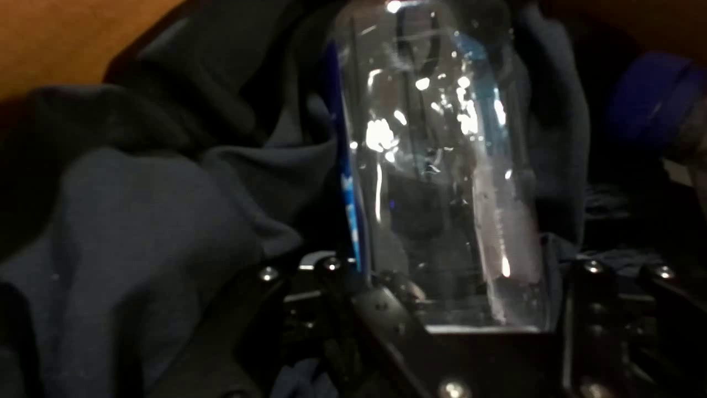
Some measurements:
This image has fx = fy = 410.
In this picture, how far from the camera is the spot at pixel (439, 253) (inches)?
The camera is separated from the spot at pixel (439, 253) by 4.9 inches.
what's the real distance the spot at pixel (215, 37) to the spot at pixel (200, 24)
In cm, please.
distance from the spot at pixel (215, 37) to the spot at pixel (200, 24) is roughly 0.6 centimetres
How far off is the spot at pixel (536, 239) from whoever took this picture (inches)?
In camera coordinates, the spot at pixel (536, 239) has a depth of 4.7 inches.
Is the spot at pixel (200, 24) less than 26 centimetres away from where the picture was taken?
yep
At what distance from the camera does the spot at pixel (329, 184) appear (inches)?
The z-distance from the camera to the spot at pixel (329, 184) is 5.2 inches.
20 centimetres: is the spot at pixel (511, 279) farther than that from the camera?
nope
